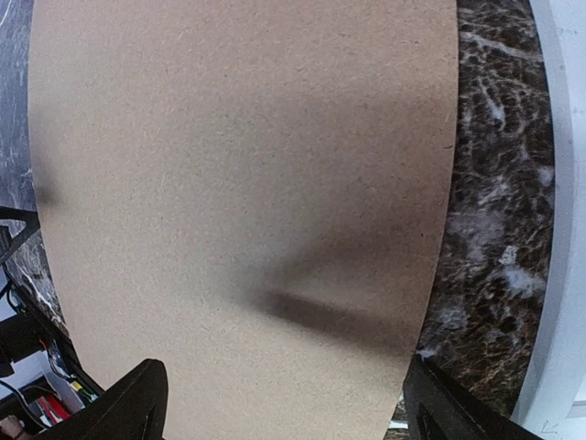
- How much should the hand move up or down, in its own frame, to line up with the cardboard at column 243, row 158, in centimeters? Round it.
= 6 up
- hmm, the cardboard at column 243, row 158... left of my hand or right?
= left
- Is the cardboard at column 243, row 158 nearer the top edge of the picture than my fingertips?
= yes
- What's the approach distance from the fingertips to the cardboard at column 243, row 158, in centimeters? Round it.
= 4
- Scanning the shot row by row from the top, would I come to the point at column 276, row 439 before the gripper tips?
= no
